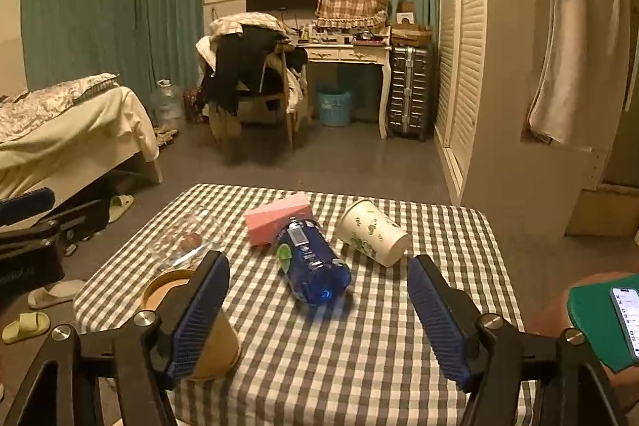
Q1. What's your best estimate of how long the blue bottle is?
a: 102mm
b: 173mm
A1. a: 102mm

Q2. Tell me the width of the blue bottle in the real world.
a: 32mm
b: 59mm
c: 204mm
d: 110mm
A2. b: 59mm

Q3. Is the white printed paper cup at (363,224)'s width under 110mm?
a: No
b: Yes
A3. b: Yes

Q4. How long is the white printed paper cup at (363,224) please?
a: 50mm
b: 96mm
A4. b: 96mm

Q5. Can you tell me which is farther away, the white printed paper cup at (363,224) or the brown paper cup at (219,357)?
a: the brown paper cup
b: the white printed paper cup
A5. b: the white printed paper cup

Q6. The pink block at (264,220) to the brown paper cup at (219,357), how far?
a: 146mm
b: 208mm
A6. b: 208mm

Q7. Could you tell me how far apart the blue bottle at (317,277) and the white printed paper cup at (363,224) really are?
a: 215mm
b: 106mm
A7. b: 106mm

